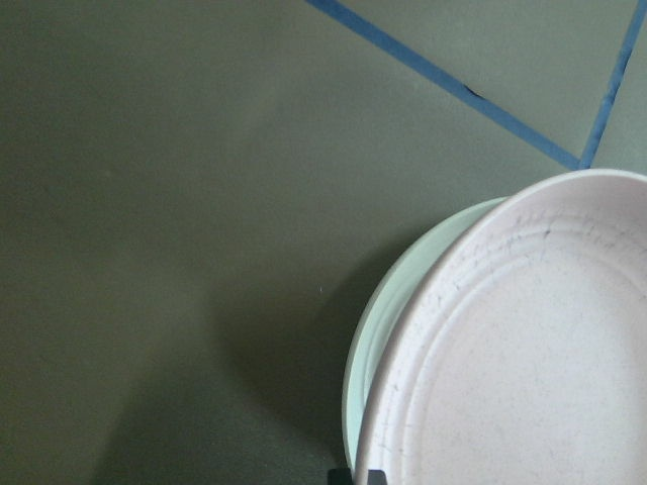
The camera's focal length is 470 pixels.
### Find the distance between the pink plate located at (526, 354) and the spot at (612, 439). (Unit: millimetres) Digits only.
64

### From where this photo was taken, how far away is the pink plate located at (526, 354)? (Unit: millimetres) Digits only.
202

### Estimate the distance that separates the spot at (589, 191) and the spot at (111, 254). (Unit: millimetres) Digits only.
216

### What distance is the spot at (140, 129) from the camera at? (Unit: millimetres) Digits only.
231

